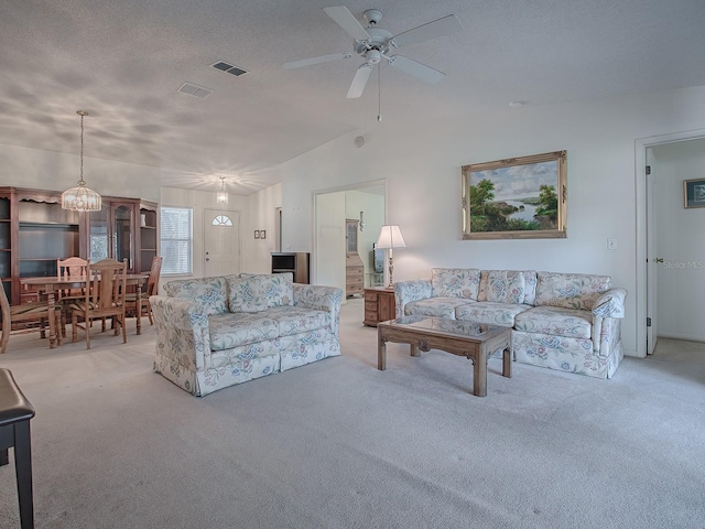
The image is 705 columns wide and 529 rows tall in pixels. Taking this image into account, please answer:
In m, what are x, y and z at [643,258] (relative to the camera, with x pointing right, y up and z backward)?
(2.84, 0.06, -3.73)

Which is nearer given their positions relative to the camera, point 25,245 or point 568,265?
point 568,265

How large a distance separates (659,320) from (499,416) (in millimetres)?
3496

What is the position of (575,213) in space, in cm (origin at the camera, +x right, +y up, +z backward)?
(237, 54, -407)

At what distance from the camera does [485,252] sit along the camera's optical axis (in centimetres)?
471

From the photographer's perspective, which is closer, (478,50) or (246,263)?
(478,50)

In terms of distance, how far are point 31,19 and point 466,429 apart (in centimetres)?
391

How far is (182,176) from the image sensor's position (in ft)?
24.3

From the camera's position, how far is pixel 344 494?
1.70 m

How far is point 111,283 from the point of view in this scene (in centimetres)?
446

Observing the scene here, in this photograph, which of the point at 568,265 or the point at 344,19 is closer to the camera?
the point at 344,19

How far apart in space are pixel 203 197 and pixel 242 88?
5174 millimetres

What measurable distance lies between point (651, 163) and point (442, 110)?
2248 mm

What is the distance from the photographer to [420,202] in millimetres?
5281

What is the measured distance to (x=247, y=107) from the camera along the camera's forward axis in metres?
4.44

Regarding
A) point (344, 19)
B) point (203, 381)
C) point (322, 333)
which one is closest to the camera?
point (344, 19)

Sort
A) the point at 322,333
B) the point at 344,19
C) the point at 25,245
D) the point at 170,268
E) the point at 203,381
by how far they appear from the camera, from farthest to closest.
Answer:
the point at 170,268 > the point at 25,245 > the point at 322,333 > the point at 203,381 > the point at 344,19

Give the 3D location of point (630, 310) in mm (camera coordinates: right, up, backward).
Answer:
(2764, -454, -3805)

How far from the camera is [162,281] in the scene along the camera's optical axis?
7988mm

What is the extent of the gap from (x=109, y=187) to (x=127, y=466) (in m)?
5.58

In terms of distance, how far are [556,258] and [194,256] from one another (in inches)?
283

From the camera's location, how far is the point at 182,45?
301 centimetres

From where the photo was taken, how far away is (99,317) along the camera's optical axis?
450cm
